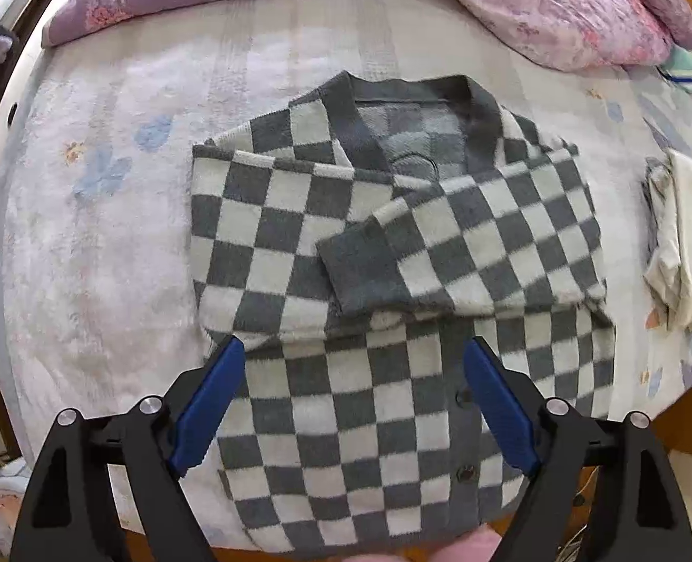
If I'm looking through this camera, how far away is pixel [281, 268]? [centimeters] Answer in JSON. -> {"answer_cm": 34.4}
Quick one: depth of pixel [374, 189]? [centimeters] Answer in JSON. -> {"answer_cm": 35.4}
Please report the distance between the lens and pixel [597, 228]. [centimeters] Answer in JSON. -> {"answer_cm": 36.1}
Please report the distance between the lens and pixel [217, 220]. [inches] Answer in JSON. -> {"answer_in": 13.2}
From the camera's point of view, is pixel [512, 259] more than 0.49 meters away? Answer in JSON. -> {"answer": false}
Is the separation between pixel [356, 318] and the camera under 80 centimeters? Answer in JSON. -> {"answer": true}
